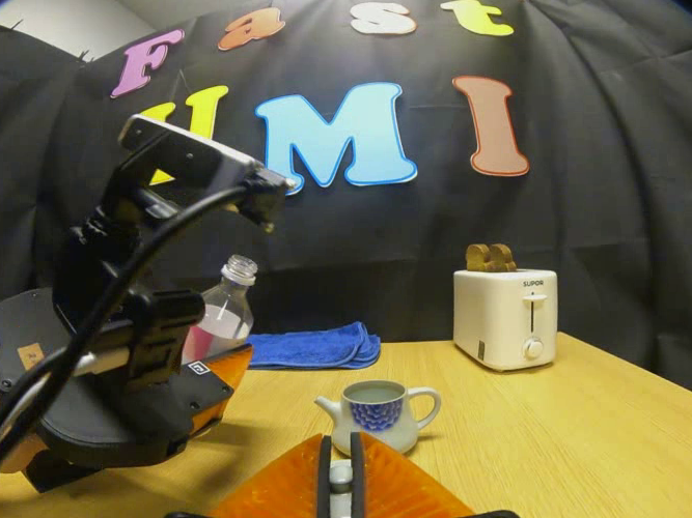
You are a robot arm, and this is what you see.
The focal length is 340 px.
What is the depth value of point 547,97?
Approx. 66.5 centimeters.
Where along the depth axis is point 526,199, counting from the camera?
Approx. 66.7 centimeters.
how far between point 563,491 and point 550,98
Approx. 94.8 centimeters.
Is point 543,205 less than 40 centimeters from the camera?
No.
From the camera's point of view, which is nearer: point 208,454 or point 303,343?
Point 208,454.
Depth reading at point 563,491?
Approx. 14.6 centimeters.
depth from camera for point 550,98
Approx. 66.3 centimeters.
